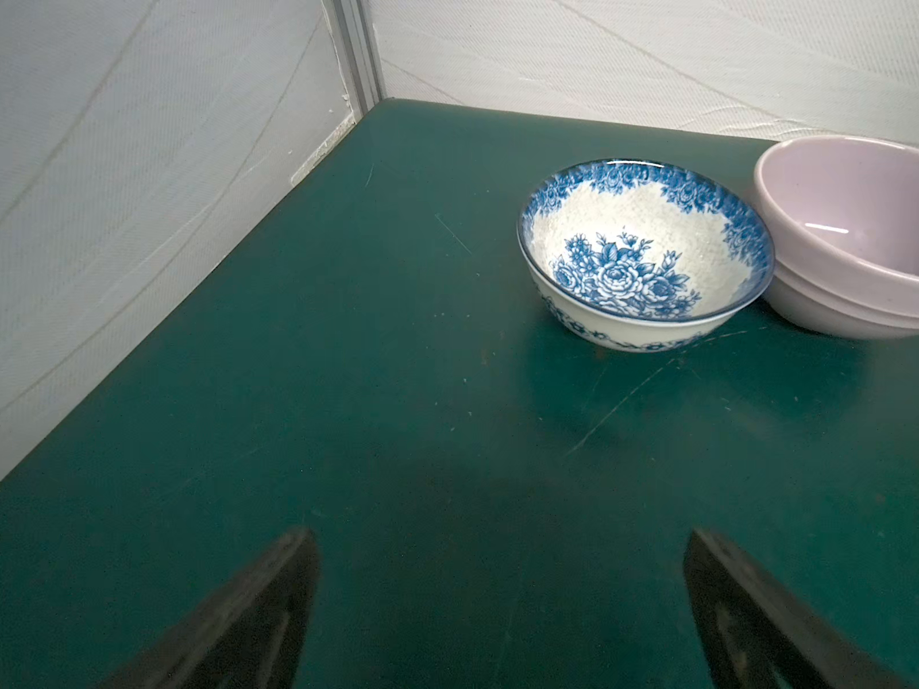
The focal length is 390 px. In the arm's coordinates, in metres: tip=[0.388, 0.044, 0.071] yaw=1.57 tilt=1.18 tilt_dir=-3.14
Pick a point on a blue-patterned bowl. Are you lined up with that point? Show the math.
Blue-patterned bowl: at (643, 255)
Spot straight below the gripper: (506, 598)
Error right in the image ~ 0.084 m
Error up in the image ~ 0.161 m
Image right, in the arm's axes = (cos(yaw), sin(yaw)) = (cos(1.57), sin(1.57)) = (0.001, 1.000)
Image up, in the arm's axes = (-sin(yaw), cos(yaw)) = (-1.000, 0.001)
Move = error right * image right + error up * image up = 0.084 * (0.001, 1.000) + 0.161 * (-1.000, 0.001) = (-0.161, 0.084) m
Target = tip + move = (0.388, 0.044) + (-0.161, 0.084) = (0.227, 0.128) m
Distance to move = sqrt((-0.161)**2 + 0.084**2) = 0.182 m
Lined up (within 0.02 m)? 0.182 >= 0.02, so no
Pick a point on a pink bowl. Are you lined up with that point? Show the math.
Pink bowl: at (900, 239)
Spot straight below the gripper: (506, 598)
Error right in the image ~ 0.218 m
Error up in the image ~ 0.151 m
Image right, in the arm's axes = (cos(yaw), sin(yaw)) = (cos(1.57), sin(1.57)) = (0.001, 1.000)
Image up, in the arm's axes = (-sin(yaw), cos(yaw)) = (-1.000, 0.001)
Move = error right * image right + error up * image up = 0.218 * (0.001, 1.000) + 0.151 * (-1.000, 0.001) = (-0.151, 0.218) m
Target = tip + move = (0.388, 0.044) + (-0.151, 0.218) = (0.237, 0.262) m
Distance to move = sqrt((-0.151)**2 + 0.218**2) = 0.265 m
Lined up (within 0.02 m)? 0.265 >= 0.02, so no
